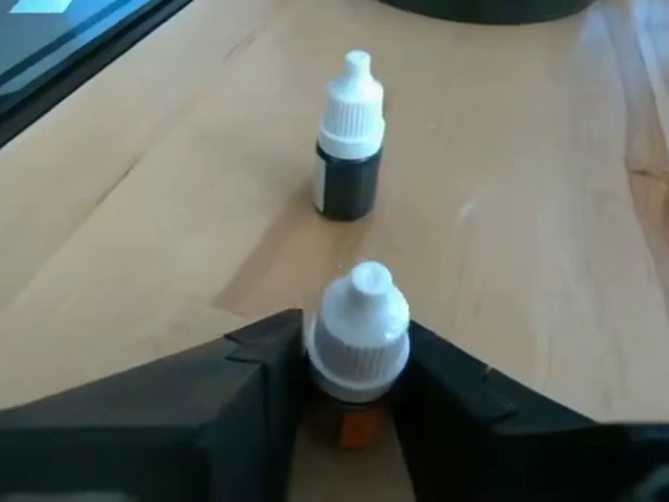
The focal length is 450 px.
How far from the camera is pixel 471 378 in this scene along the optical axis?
7.3cm

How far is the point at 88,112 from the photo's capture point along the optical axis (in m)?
0.165

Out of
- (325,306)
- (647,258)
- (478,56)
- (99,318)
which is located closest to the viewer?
(325,306)

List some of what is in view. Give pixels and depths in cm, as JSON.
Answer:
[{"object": "small bottle", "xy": [358, 349], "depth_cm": 7.5}]

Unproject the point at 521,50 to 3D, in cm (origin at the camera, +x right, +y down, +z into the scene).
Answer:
(8.6, -9.2, 21.4)

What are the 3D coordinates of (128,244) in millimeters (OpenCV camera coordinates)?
(-59, -2, 125)

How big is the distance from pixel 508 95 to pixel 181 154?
13.1cm

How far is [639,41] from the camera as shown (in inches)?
8.86

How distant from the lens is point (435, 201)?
14.5 cm

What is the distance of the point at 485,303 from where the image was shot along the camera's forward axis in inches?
4.76

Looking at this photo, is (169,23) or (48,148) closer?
(48,148)

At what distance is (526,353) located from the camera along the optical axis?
0.368ft

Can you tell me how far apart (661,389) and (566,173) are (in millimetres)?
76

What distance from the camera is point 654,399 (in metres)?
0.107

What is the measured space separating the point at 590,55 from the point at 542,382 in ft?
0.574

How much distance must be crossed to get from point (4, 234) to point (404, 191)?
0.121 m

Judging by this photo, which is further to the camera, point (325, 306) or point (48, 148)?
point (48, 148)

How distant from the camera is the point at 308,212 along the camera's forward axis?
0.138 metres
